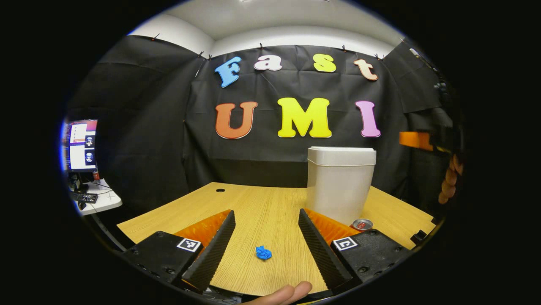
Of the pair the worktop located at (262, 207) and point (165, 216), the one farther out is the worktop located at (262, 207).
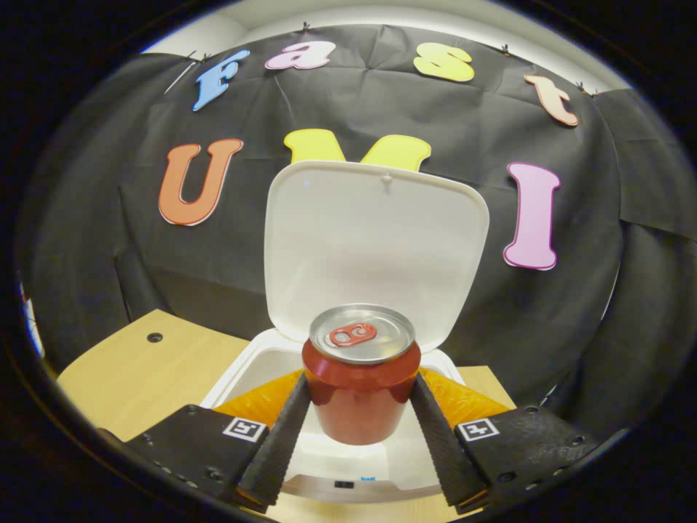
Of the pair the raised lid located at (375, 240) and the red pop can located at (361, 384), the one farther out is the raised lid.
